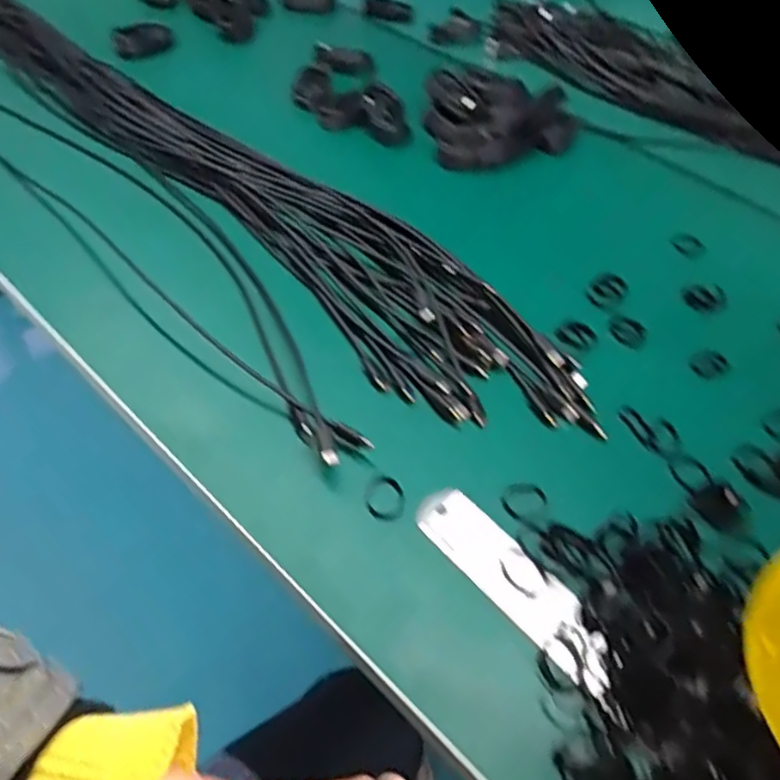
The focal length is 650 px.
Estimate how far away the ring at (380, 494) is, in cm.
39.7
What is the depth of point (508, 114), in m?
0.679
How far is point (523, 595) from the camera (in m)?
0.367
